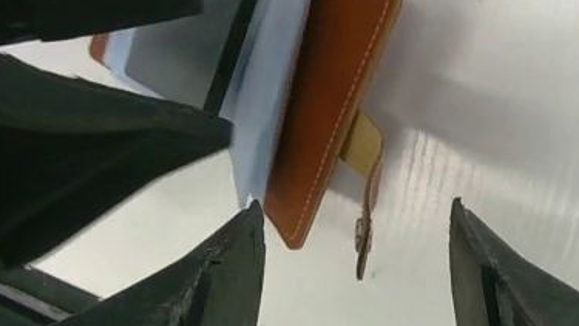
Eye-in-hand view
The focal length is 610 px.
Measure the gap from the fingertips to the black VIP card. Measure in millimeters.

approximately 145 mm

